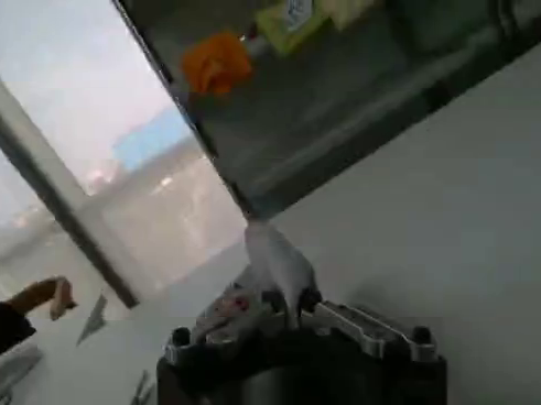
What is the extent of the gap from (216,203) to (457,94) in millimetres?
1100

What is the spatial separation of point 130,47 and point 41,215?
0.83 m

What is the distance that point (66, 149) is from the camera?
1.55 meters

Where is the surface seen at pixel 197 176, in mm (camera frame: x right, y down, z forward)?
(-329, -117, 1649)

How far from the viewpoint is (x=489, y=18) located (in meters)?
1.12

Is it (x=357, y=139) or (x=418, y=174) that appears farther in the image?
(x=357, y=139)

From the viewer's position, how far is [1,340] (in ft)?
4.49

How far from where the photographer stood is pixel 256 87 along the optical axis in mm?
1426

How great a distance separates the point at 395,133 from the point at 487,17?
0.53 metres

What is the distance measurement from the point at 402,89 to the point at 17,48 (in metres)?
1.48

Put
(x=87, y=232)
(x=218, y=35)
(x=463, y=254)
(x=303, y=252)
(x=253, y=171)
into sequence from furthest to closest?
(x=87, y=232) → (x=253, y=171) → (x=218, y=35) → (x=303, y=252) → (x=463, y=254)

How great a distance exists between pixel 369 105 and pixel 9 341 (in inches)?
63.00

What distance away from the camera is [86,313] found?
2.190 ft

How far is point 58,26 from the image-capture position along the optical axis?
4.699ft

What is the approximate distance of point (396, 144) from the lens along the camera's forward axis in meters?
0.59

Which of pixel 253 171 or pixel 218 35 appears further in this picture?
pixel 253 171

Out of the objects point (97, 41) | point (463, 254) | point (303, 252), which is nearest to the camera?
point (463, 254)

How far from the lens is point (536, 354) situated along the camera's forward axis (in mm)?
196

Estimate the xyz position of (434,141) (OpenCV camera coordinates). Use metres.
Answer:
(0.235, -0.087, 0.521)

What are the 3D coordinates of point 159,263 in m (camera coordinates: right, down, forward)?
(-0.528, 0.290, 1.716)

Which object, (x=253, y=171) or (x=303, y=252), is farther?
(x=253, y=171)

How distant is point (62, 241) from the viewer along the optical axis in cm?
163.6

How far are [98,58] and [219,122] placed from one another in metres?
0.58
